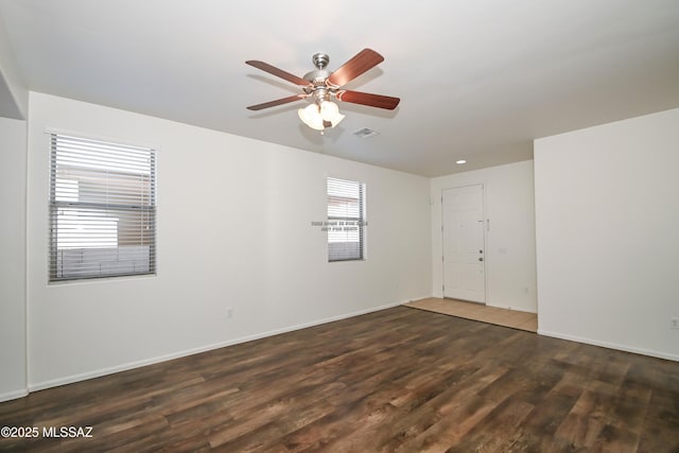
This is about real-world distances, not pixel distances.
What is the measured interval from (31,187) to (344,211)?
12.4 feet

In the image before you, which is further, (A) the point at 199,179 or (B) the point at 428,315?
(B) the point at 428,315

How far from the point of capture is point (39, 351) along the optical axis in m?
2.72

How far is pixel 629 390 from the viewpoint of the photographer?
103 inches

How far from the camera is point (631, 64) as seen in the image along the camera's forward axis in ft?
7.68

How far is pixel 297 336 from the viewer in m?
4.12

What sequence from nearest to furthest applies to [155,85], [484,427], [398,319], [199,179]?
1. [484,427]
2. [155,85]
3. [199,179]
4. [398,319]

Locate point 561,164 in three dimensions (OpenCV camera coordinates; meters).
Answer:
(2.95, -0.82, 3.97)

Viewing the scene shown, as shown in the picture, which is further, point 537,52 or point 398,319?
point 398,319

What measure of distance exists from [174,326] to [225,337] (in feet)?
2.10

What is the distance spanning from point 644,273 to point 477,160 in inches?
106

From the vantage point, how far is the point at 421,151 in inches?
182

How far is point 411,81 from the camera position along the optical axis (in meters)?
2.54

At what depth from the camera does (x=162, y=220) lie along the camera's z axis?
3371 mm

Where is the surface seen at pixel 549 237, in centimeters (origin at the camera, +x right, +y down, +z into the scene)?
(286, 14, 408)

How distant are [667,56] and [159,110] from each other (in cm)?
447

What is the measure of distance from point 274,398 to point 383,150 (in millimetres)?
3525

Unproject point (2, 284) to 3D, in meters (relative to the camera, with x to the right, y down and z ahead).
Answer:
(-2.84, 0.49, 2.52)

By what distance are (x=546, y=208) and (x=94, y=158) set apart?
215 inches

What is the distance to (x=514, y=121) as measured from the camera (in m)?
3.47

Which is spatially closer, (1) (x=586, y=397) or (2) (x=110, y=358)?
(1) (x=586, y=397)

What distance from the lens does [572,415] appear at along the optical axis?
2281 mm

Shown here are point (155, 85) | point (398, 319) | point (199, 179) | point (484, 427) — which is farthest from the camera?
point (398, 319)
